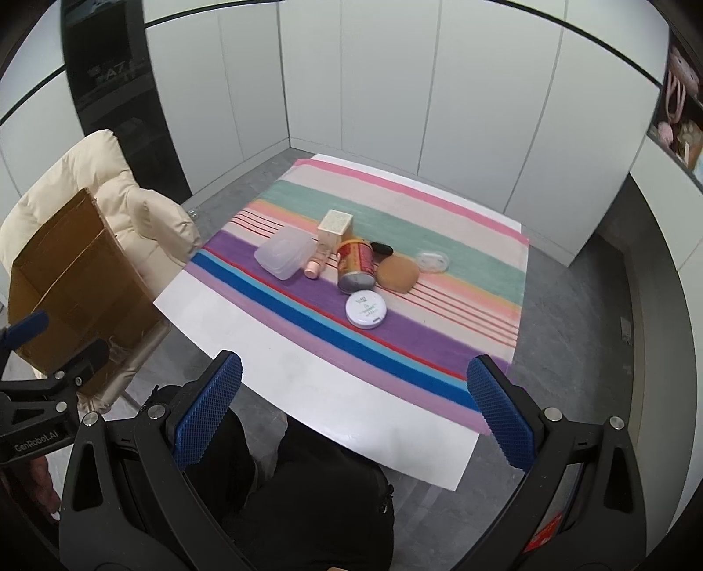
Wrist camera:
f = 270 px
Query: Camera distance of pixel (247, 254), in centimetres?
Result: 45.4 centimetres
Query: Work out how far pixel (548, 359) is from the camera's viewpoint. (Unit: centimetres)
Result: 78.0 centimetres
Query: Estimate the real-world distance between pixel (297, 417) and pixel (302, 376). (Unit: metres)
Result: 0.055 metres
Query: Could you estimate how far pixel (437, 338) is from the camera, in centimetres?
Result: 36.3 centimetres
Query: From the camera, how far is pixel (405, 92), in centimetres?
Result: 98.9 centimetres
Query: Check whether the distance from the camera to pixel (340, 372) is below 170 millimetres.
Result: nope
